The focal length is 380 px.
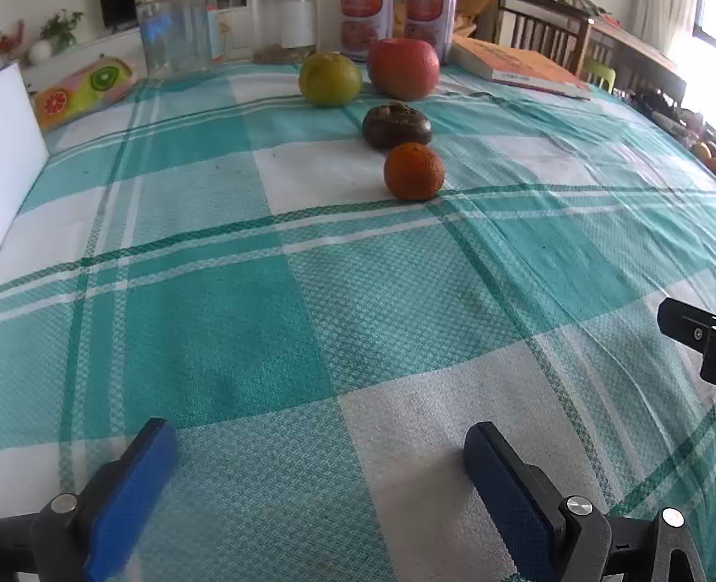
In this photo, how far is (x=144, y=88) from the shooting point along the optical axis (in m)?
0.332

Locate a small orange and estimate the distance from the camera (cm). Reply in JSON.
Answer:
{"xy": [414, 172], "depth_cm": 18.6}

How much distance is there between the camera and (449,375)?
13.0 centimetres

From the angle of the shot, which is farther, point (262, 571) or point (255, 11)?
point (255, 11)

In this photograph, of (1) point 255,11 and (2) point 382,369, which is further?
(1) point 255,11

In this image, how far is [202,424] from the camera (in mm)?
109

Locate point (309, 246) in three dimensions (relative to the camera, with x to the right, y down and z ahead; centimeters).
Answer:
(-2.1, -2.0, 16.7)

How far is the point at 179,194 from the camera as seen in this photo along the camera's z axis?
0.191 meters

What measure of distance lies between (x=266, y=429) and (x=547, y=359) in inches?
4.31

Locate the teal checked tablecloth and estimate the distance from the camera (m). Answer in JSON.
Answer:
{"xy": [261, 333], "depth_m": 0.134}

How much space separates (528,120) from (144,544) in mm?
415

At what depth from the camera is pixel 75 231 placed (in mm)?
168

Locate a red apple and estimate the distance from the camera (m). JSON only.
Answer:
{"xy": [403, 69], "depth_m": 0.281}

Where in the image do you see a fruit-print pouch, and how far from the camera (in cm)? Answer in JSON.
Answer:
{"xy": [83, 91], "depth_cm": 27.9}

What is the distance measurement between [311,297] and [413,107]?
0.776ft

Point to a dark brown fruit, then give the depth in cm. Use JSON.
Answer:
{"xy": [396, 126], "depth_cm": 22.1}

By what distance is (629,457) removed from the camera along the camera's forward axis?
0.109m

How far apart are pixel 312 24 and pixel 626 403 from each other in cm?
46.3

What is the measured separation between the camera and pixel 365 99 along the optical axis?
0.991 feet

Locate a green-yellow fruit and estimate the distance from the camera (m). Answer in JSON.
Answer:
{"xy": [330, 78], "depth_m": 0.259}

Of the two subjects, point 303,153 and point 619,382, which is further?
point 303,153

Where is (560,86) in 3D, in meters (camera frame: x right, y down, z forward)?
(0.290, -0.288, 0.420)

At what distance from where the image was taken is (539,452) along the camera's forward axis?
110mm
